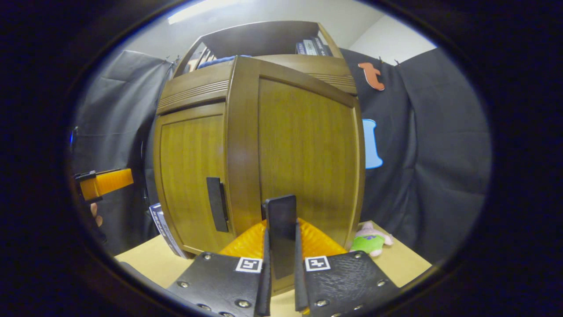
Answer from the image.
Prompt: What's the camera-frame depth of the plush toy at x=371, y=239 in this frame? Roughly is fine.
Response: 39 cm

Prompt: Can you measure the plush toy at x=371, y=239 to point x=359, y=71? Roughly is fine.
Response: 106 cm

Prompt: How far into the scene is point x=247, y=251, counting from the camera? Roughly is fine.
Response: 9 cm

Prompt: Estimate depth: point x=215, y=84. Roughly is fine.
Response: 27 cm

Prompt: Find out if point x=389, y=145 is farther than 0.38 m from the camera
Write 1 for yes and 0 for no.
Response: 1

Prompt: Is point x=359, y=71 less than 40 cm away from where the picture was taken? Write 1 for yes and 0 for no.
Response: 0

